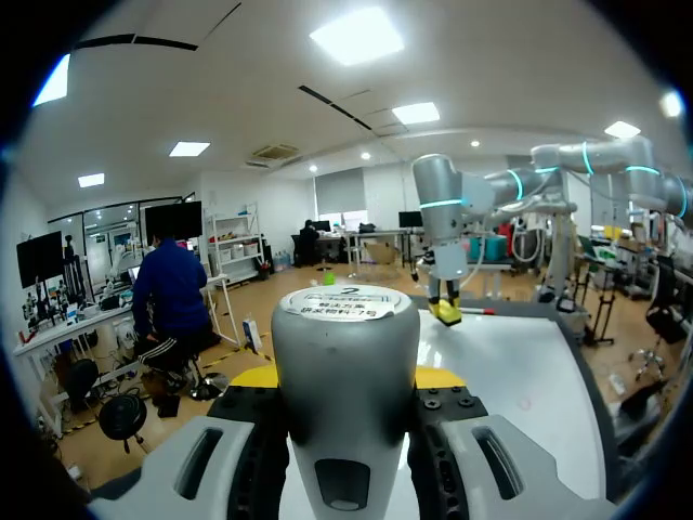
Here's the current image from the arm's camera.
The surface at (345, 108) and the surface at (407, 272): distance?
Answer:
about 3.17 m
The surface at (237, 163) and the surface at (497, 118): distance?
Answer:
about 4.86 m
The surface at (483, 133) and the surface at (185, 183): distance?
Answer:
about 6.37 m
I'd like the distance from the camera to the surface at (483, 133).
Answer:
about 2.98 m
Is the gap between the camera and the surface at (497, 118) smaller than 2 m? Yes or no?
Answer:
no
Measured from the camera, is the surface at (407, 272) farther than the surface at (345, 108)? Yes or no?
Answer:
yes
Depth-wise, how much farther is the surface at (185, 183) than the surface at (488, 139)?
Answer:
about 0.97 m
